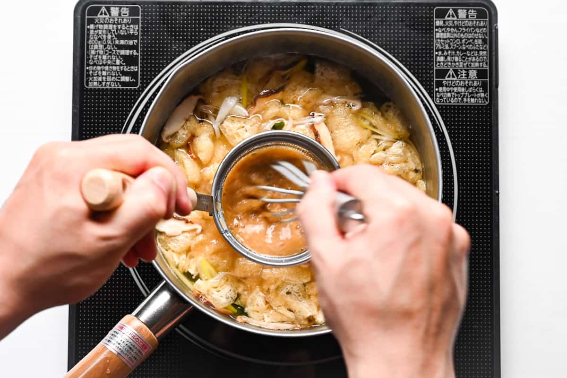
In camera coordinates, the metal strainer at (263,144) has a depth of 49 cm.
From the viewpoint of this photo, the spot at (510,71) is 53 cm away.
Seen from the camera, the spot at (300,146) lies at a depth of 49 cm.
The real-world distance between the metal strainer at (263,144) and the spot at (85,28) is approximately 15 cm.
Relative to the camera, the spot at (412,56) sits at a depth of 52 cm.
